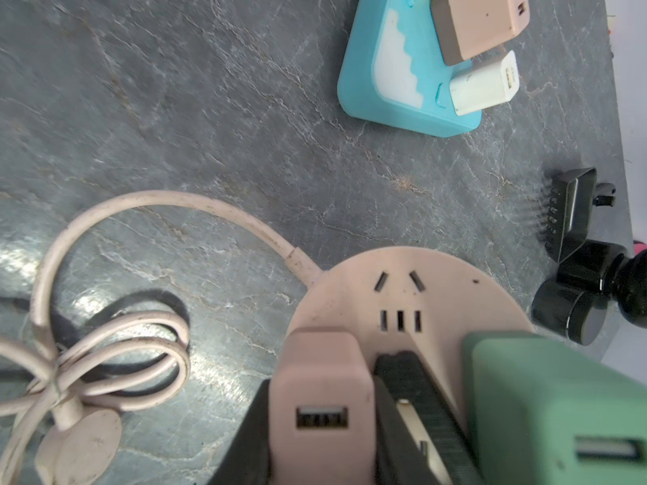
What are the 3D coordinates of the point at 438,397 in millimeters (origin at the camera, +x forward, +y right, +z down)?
(97, 40, 51)

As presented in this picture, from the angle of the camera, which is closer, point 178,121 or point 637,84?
point 178,121

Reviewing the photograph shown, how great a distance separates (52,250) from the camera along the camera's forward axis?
0.465 ft

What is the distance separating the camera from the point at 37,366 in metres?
0.138

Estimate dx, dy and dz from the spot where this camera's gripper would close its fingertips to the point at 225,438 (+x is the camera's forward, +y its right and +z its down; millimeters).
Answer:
(121, -75, 97)

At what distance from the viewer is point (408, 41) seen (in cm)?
17.0

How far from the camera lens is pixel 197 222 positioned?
0.173 m

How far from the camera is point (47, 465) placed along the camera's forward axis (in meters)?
0.146

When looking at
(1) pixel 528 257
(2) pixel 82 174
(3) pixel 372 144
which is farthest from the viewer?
(1) pixel 528 257

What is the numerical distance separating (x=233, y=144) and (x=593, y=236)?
581mm

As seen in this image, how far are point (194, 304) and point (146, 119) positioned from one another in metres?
0.111

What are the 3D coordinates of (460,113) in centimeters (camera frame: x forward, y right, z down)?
(20.8, 10.3, -9.1)

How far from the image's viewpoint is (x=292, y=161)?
195 mm

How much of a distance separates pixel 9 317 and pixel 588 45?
595 mm

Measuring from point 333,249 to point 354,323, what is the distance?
4.83 inches

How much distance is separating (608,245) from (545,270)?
0.091 m

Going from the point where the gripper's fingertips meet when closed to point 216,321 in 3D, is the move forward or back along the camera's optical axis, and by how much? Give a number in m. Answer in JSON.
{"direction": "forward", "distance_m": 0.097}

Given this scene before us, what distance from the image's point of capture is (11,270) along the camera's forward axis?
0.137 metres

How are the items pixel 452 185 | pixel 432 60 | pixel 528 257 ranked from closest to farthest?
pixel 432 60, pixel 452 185, pixel 528 257

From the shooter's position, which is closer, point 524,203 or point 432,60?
point 432,60

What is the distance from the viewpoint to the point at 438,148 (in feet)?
0.848

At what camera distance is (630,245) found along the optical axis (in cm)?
55.2

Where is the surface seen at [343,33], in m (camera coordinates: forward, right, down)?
(0.193, 0.014, -0.139)

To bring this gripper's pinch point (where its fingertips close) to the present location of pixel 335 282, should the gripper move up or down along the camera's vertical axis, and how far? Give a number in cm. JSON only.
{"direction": "up", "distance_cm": 3.5}

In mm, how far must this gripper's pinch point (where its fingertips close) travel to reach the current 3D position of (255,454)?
35

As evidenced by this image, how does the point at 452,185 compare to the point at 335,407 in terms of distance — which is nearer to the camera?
the point at 335,407

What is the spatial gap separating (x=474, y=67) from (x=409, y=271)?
167mm
